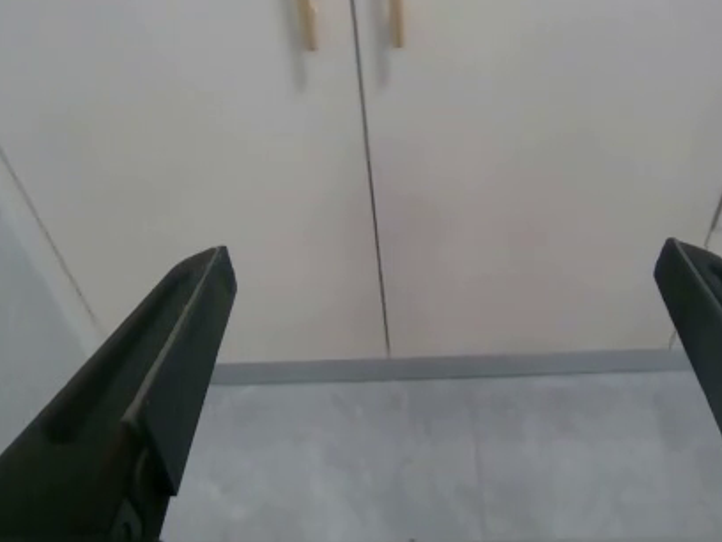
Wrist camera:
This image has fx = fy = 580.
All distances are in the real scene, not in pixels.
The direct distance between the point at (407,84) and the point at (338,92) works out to 7.0 centimeters.
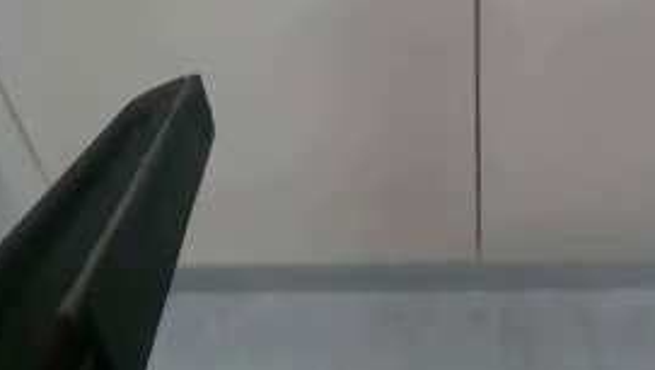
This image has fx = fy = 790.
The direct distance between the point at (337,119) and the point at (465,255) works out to 21.9 centimeters.
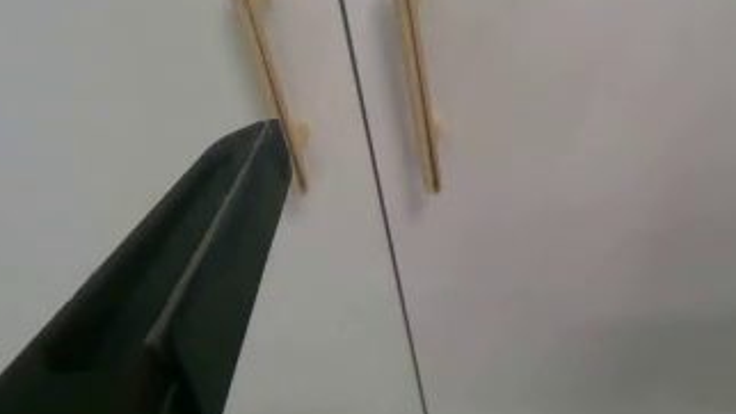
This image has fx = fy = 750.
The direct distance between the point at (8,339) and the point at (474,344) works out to 36.0 centimeters.
